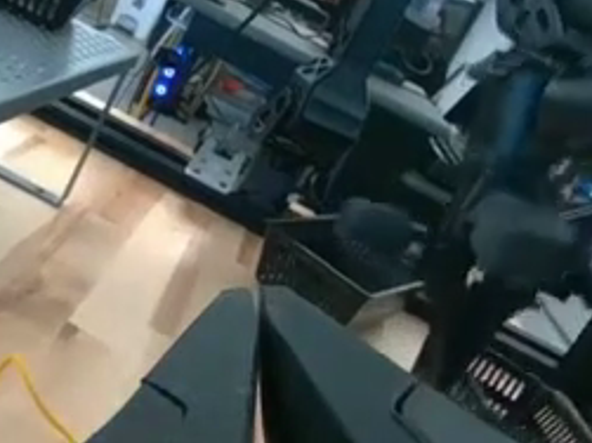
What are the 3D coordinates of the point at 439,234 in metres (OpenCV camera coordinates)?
(0.089, 0.008, 0.508)

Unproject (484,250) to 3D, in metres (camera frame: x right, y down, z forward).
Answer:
(0.111, 0.017, 0.481)

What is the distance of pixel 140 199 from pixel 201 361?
62.4 centimetres

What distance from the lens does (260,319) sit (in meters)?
0.10

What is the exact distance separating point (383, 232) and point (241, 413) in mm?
435

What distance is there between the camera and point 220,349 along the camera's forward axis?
3.30 inches

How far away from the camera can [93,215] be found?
0.60m

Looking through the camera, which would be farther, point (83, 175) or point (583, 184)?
point (83, 175)

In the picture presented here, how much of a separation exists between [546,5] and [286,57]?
2.114 feet

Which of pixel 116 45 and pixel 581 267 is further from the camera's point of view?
pixel 116 45

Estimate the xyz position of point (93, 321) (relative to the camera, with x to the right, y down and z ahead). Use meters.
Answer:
(-0.126, 0.062, 0.462)

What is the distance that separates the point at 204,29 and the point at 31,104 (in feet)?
2.65

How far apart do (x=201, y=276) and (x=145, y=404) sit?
539 millimetres

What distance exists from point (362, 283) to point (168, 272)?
24.7 centimetres

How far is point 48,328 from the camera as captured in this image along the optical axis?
0.43 m

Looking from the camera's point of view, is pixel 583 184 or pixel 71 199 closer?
pixel 583 184

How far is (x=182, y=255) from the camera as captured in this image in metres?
0.62

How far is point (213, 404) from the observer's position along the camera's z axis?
7.1cm

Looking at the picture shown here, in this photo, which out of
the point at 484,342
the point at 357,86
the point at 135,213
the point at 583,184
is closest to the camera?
the point at 583,184

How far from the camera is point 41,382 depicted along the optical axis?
1.256 ft

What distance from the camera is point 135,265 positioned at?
1.840ft

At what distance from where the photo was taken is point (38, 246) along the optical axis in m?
0.51

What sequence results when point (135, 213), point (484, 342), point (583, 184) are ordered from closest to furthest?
point (583, 184) → point (484, 342) → point (135, 213)
